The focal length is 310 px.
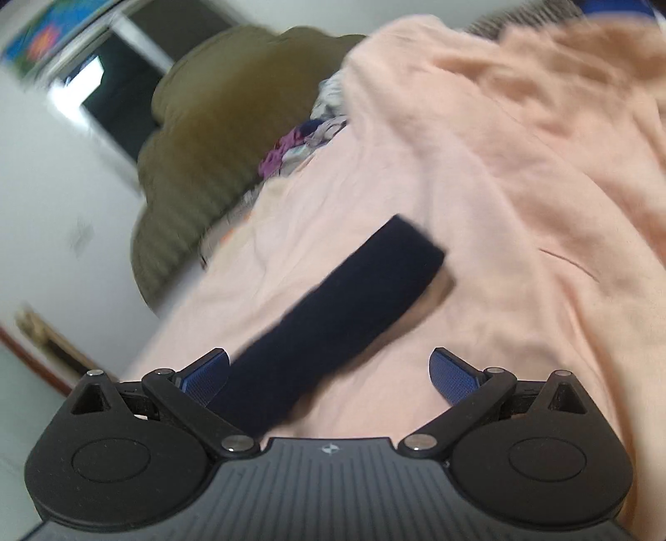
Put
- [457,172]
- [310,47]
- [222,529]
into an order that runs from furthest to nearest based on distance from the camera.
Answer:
[310,47] > [457,172] > [222,529]

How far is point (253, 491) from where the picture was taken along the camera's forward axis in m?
0.042

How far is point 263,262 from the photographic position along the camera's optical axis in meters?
0.361

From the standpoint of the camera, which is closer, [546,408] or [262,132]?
[546,408]

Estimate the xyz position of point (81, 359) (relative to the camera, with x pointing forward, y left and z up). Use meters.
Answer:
(1.125, 1.293, -0.420)

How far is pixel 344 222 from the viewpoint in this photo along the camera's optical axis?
0.277m

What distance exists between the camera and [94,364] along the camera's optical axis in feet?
3.917

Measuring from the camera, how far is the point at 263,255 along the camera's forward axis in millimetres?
379

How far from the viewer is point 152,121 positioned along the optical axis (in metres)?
1.260

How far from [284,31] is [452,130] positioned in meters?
1.746

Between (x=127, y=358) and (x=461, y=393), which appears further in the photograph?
(x=127, y=358)

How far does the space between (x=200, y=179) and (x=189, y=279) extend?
519 mm

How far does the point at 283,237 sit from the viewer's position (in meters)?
0.368

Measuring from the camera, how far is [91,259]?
1243 mm

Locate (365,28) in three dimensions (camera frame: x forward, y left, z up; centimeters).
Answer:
(152.2, -19.4, 162.0)

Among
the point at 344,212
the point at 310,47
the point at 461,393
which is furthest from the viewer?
the point at 310,47

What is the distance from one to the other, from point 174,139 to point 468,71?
1.442 m

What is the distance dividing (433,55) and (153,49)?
172.9cm

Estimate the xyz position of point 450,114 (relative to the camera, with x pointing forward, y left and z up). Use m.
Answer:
(0.230, -0.100, 0.142)

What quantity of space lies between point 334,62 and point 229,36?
62.6 cm

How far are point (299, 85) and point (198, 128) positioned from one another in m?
0.589

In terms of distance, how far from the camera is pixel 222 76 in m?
1.263

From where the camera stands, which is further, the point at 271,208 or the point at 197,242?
the point at 197,242
